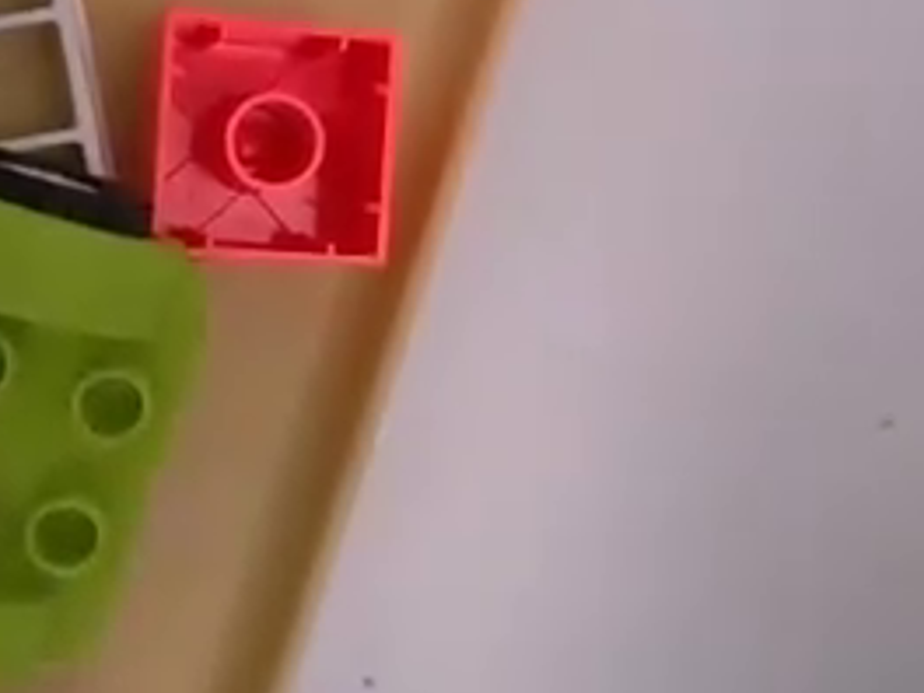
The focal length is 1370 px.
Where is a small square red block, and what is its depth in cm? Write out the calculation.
Position in the image: (271, 141)
Edge pixels: (266, 259), (278, 21)
Size in pixels = √((278 - 266)² + (259 - 21)²) = 238 px
Actual size ≈ 3.2 cm
Distance from the camera = focal length · actual size / size in pixels = 1370 · 3.2 / 238 = 18.4 cm
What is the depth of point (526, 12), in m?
0.223
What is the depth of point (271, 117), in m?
0.186
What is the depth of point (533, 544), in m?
0.223
